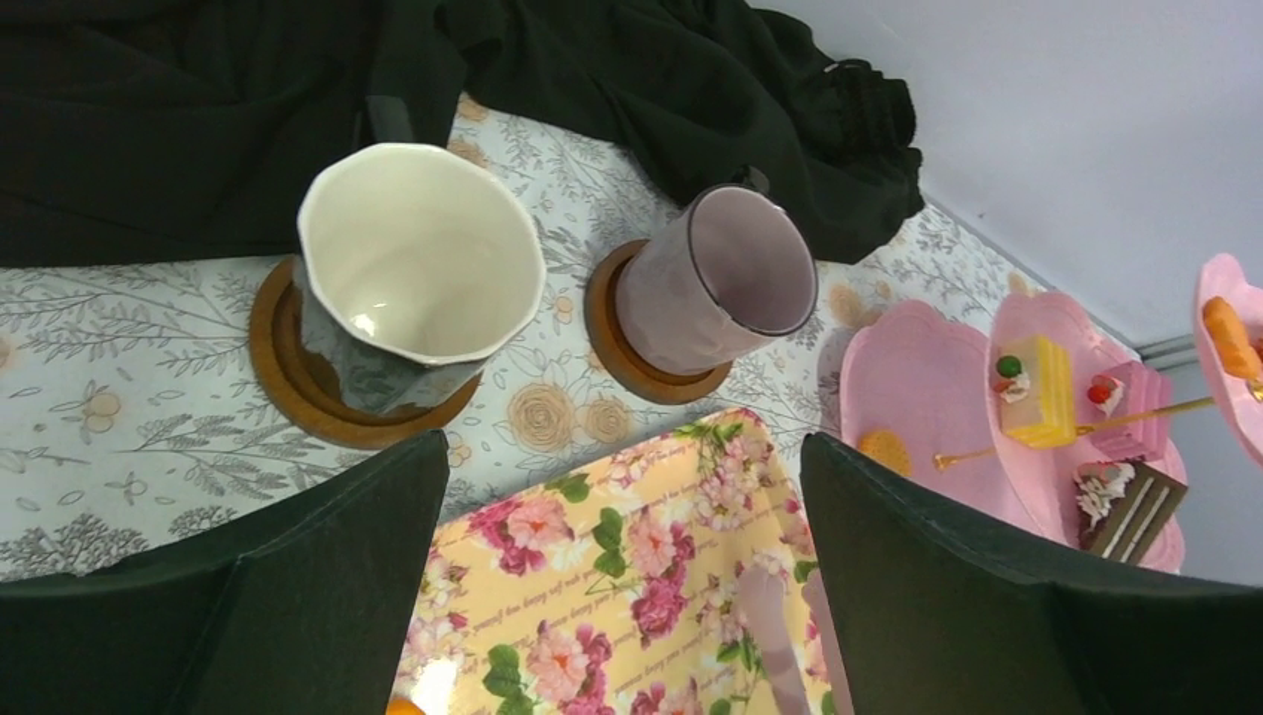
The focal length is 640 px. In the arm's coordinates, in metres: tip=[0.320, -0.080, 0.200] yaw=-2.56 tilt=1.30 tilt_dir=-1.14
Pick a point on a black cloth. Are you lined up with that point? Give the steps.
Black cloth: at (182, 103)
Spot straight below the gripper: (427, 536)
Error right in the image: about -0.138 m
Error up in the image: about 0.173 m
Image right, in the arm's axes = (cos(yaw), sin(yaw)) = (cos(-2.56), sin(-2.56)) = (-0.836, -0.549)
Image up, in the arm's axes = (-sin(yaw), cos(yaw)) = (0.549, -0.836)
Move = error right * image right + error up * image up = -0.138 * (-0.836, -0.549) + 0.173 * (0.549, -0.836) = (0.210, -0.069) m
Target = tip + move = (0.320, -0.080) + (0.210, -0.069) = (0.530, -0.149) m
Length of the move = sqrt(0.210^2 + (-0.069)^2) = 0.221 m
Lined up (within 0.02 m)? 0.221 >= 0.02, so no
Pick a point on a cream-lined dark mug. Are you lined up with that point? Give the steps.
Cream-lined dark mug: at (419, 268)
Spot straight below the gripper: (427, 536)
Error right in the image: about -0.030 m
Error up in the image: about 0.112 m
Image right, in the arm's axes = (cos(yaw), sin(yaw)) = (cos(-2.56), sin(-2.56)) = (-0.836, -0.549)
Image up, in the arm's axes = (-sin(yaw), cos(yaw)) = (0.549, -0.836)
Move = error right * image right + error up * image up = -0.030 * (-0.836, -0.549) + 0.112 * (0.549, -0.836) = (0.087, -0.077) m
Target = tip + move = (0.320, -0.080) + (0.087, -0.077) = (0.407, -0.157) m
Length of the move = sqrt(0.087^2 + (-0.077)^2) = 0.116 m
Lined up (within 0.02 m)? 0.116 >= 0.02, so no
